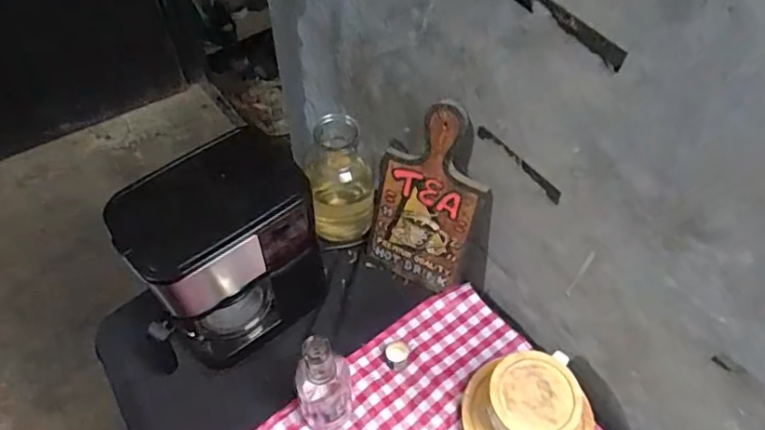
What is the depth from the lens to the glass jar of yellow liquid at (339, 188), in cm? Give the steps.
Edge pixels: (330, 113), (352, 246)
Physical span across the line of sight ~ 19.5 cm
Span in pixels = sqrt((352 - 330)**2 + (246 - 113)**2) = 135 px
Focal length ~ 570 px
Distance = focal length * physical span / span in pixels = 570 * 19.5 / 135 = 82.3 cm
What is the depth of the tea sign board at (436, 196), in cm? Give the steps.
Edge pixels: (449, 100), (422, 286)
Physical span across the line of sight ~ 24.9 cm
Span in pixels = sqrt((449 - 422)**2 + (286 - 100)**2) = 188 px
Distance = focal length * physical span / span in pixels = 570 * 24.9 / 188 = 75.5 cm
